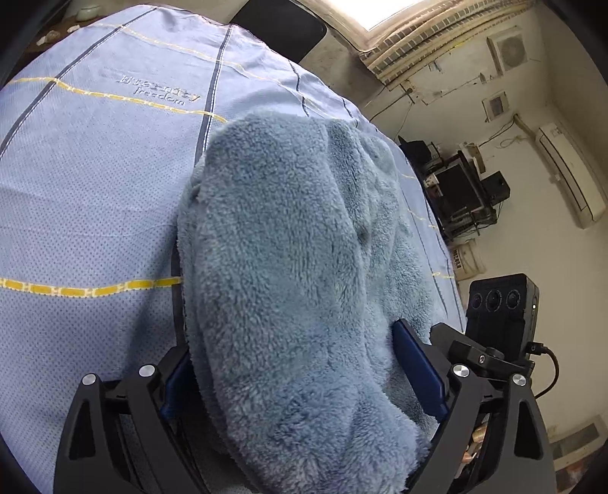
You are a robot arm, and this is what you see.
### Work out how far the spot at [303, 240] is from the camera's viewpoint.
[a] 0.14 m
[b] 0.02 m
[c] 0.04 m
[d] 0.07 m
[d]

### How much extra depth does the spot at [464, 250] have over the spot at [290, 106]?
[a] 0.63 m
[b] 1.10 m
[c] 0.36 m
[b]

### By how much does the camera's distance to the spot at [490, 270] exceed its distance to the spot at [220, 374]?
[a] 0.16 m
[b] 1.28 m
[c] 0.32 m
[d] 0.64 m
[b]

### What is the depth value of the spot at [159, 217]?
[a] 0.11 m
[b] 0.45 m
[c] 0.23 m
[a]

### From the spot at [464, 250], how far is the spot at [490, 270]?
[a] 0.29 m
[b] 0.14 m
[a]

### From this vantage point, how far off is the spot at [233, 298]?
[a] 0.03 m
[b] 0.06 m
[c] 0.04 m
[b]

